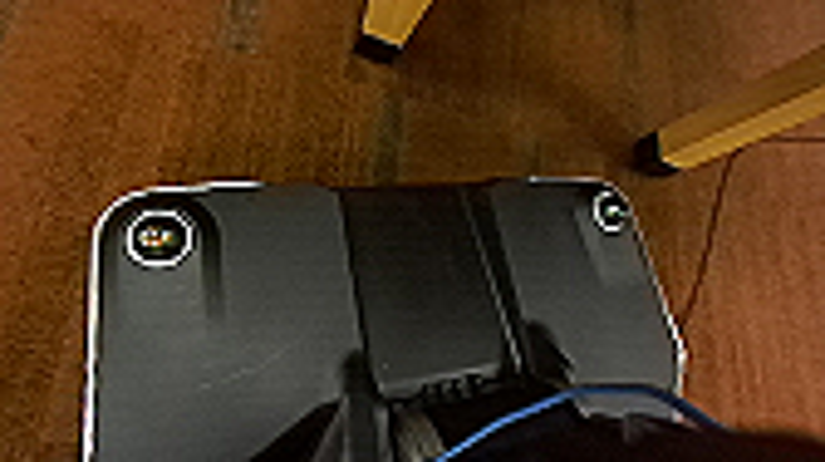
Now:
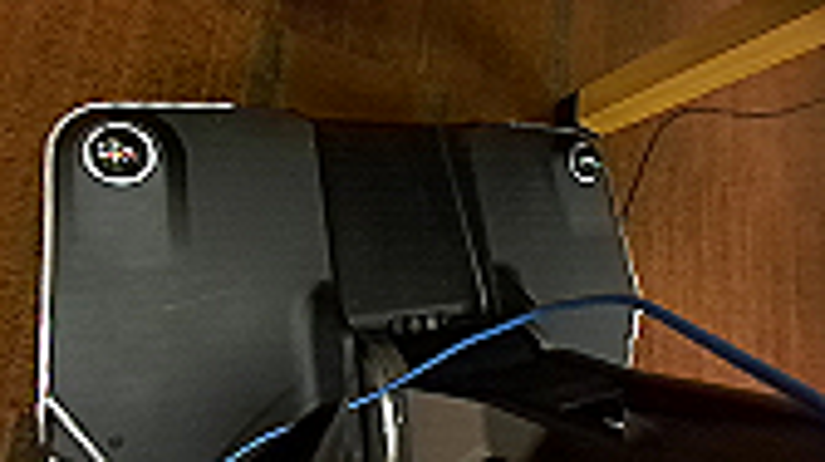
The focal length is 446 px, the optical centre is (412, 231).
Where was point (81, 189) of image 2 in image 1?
[124, 275]
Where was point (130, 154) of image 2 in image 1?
[169, 238]
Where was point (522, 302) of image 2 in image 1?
[557, 361]
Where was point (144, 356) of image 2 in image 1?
[182, 436]
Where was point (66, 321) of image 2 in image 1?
[109, 405]
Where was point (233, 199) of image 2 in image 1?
[264, 274]
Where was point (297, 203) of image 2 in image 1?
[325, 274]
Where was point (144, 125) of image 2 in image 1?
[181, 208]
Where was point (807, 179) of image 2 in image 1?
out of view
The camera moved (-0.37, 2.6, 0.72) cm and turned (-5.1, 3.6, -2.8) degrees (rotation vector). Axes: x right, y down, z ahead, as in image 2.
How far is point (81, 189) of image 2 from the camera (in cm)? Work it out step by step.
Same point in image 1: (124, 275)
Lens distortion: small
Corrected for the turn = (124, 275) rotated by (5.1, -3.6, 2.8) degrees = (83, 221)
Shift in y = 221 - 189 = 32 px
Pixels from centre = 221 - 231 = -10 px
Depth = (focal length × move down - pixels from centre × move ahead) / shift = (446 × 2.6 - (-10) × 0.72) / 32 = (1159.6 - (-7.2)) / 32 = 1166.8 / 32 = 36.5 cm
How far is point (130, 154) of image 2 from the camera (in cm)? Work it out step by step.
Same point in image 1: (169, 238)
Lens distortion: small
Corrected for the turn = (169, 238) rotated by (5.1, -3.6, 2.8) degrees = (131, 185)
Shift in y = 185 - 154 = 31 px
Pixels from centre = 185 - 231 = -46 px
Depth = (focal length × move down - pixels from centre × move ahead) / shift = (446 × 2.6 - (-46) × 0.72) / 31 = (1159.6 - (-33.12)) / 31 = 1192.72 / 31 = 38.5 cm
